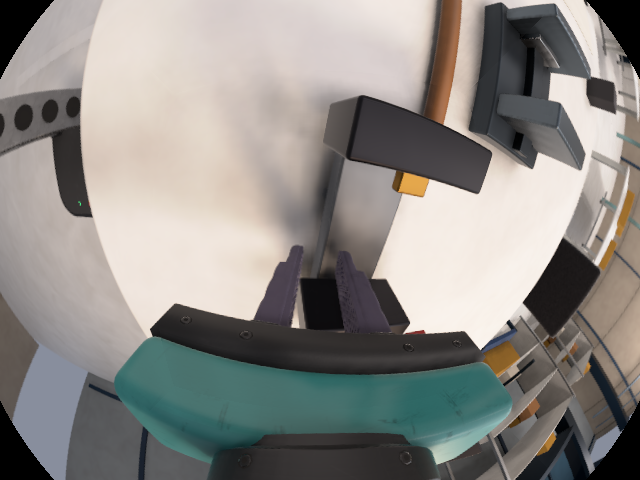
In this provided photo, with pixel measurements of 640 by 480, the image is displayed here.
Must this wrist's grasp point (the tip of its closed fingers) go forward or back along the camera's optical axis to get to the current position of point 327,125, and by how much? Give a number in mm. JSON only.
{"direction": "back", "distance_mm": 58}

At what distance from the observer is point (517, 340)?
2.821m

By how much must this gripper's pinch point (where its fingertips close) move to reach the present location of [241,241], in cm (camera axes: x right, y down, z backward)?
(-9.0, -1.7, -2.9)

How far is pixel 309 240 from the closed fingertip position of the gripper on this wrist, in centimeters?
4.8

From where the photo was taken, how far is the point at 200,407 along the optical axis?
0.035 metres

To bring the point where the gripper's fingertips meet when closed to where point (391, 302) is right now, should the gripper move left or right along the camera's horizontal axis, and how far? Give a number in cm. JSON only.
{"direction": "right", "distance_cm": 7.9}

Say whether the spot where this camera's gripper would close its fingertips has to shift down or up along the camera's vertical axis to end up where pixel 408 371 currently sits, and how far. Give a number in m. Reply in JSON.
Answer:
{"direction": "down", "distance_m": 0.025}

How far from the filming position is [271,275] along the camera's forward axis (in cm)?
26.9

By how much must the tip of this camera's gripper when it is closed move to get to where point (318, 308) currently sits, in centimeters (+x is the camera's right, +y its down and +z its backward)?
(-0.1, 4.6, 0.9)

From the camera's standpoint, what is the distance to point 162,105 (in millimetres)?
141

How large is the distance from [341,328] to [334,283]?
0.061m

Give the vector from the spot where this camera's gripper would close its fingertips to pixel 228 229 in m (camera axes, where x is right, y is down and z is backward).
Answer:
(-0.102, -0.031, -0.018)

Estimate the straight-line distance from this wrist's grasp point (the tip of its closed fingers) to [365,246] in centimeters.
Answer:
5.4

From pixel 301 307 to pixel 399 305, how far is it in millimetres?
106

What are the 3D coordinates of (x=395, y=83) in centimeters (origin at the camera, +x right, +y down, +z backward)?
(7.6, -15.7, -16.8)

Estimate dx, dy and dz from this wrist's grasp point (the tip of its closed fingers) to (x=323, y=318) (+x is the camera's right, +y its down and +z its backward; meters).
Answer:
(0.003, 0.053, 0.018)

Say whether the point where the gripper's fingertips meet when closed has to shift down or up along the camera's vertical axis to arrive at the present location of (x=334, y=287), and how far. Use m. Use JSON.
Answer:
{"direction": "down", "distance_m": 0.032}

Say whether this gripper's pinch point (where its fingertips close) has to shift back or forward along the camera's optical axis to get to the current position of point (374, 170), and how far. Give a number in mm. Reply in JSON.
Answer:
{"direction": "back", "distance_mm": 24}

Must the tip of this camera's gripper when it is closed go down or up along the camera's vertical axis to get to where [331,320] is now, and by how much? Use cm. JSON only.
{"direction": "down", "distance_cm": 5.5}

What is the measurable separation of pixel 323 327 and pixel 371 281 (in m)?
0.094
